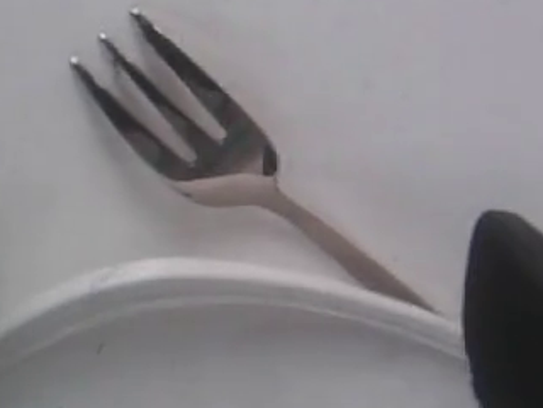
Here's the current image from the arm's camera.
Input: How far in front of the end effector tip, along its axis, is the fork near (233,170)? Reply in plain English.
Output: Measured along the approach axis, the fingertips are short of the fork near (233,170) by 0.068 m.
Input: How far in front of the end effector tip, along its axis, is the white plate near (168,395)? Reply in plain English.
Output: Measured along the approach axis, the fingertips are short of the white plate near (168,395) by 0.073 m.
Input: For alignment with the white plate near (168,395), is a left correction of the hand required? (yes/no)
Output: Yes.
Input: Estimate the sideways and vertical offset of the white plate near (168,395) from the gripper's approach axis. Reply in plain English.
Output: To center the white plate near (168,395) on the tool axis, the gripper moves 0.019 m to the left and 0.078 m down.
